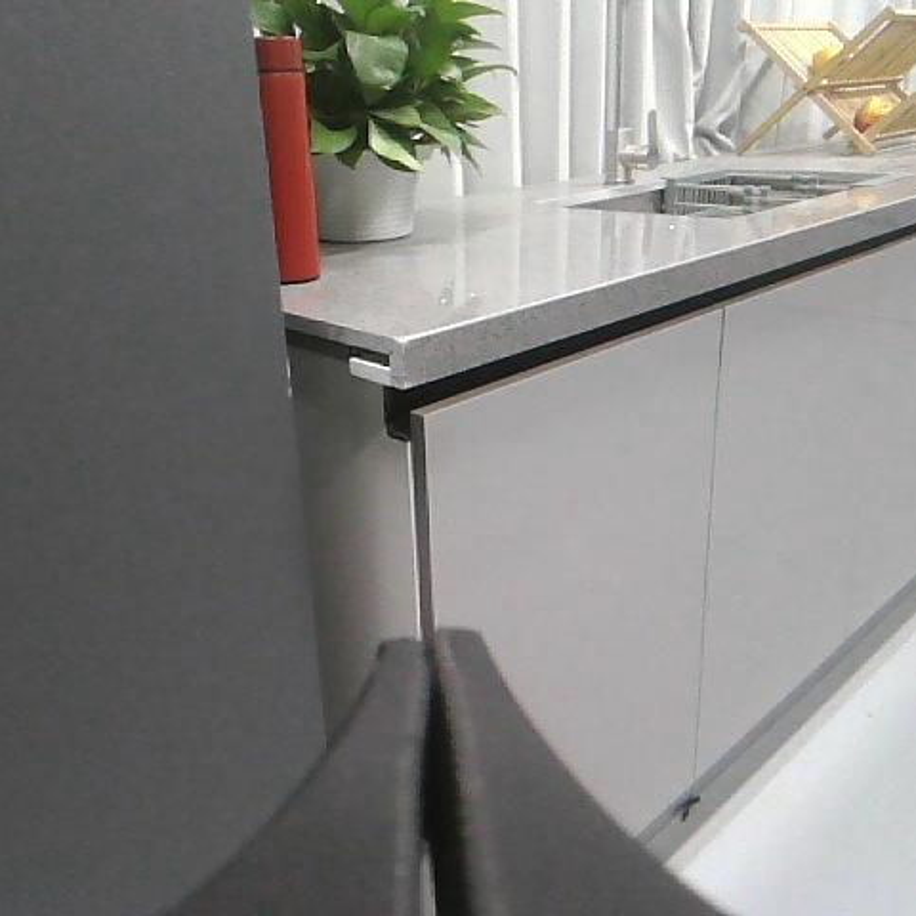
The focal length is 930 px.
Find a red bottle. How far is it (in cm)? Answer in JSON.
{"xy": [279, 56], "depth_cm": 87.1}
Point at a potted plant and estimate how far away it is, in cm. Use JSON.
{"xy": [394, 65], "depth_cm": 103.5}
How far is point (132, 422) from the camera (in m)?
0.571
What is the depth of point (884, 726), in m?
1.621
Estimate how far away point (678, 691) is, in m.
1.195
